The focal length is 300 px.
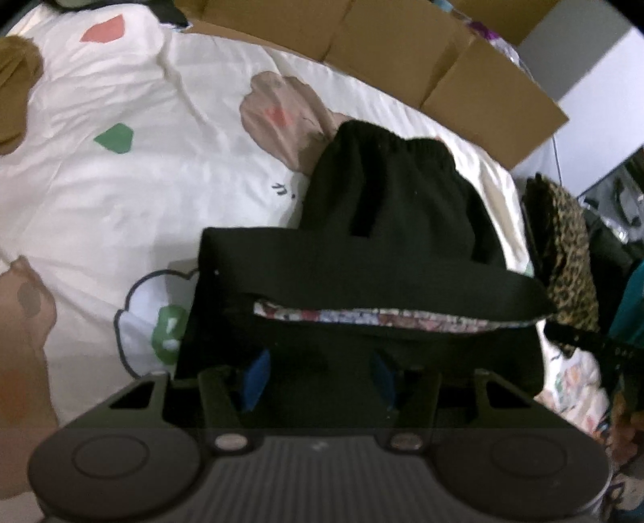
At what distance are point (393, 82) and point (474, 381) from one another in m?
0.56

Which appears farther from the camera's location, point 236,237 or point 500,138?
point 500,138

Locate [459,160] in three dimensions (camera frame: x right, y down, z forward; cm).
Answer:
(23.8, -20.7, 43.4)

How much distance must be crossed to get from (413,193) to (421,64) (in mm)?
361

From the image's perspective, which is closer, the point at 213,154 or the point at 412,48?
the point at 213,154

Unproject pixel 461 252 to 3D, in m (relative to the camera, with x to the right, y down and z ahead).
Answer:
(0.145, -0.030, 0.280)

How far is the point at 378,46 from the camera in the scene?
1.329ft

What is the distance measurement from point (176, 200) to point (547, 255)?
520 mm

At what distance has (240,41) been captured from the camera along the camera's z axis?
1.182 feet

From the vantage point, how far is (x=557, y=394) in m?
0.31

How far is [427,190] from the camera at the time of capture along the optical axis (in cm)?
26.4

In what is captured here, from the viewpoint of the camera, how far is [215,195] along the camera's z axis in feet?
0.77

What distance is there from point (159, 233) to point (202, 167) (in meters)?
0.08

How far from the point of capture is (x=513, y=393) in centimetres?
7.1

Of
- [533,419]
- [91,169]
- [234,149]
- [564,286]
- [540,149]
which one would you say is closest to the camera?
[533,419]

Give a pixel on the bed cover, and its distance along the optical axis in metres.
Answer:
(120,200), 0.198 metres

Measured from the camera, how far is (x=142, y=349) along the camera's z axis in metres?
0.17

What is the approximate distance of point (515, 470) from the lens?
0.132 ft
